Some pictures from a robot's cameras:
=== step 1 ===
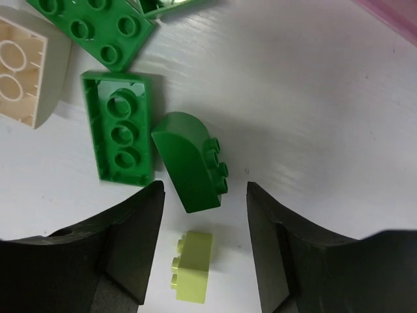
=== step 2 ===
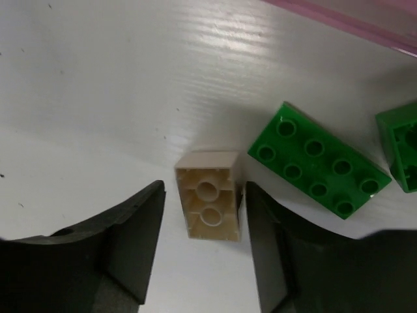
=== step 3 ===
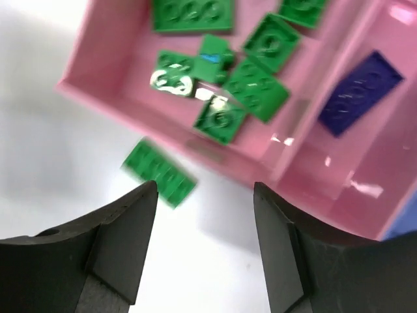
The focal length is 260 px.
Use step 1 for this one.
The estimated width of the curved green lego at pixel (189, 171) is 31 mm.
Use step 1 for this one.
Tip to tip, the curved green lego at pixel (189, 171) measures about 55 mm.
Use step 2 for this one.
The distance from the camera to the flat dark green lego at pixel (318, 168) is 125 mm.
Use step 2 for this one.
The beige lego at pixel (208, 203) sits 134 mm from the camera.
